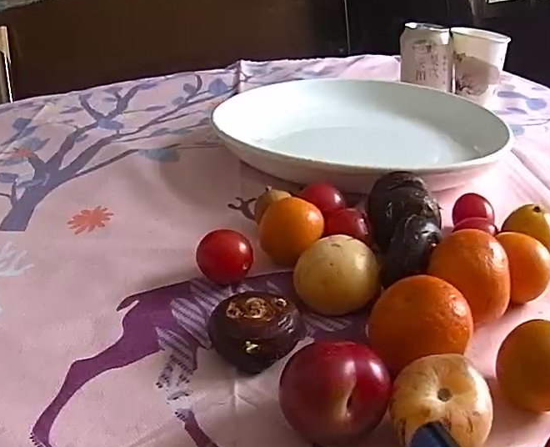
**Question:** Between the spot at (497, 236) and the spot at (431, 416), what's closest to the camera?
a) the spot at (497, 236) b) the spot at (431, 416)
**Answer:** b) the spot at (431, 416)

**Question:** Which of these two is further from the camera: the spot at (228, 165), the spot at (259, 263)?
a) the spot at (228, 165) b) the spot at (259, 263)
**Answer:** a) the spot at (228, 165)

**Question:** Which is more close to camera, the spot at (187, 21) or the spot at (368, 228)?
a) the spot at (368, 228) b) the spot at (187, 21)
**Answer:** a) the spot at (368, 228)

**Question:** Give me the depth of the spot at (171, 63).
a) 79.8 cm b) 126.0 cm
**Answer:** b) 126.0 cm

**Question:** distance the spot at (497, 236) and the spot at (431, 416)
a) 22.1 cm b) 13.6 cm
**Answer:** b) 13.6 cm

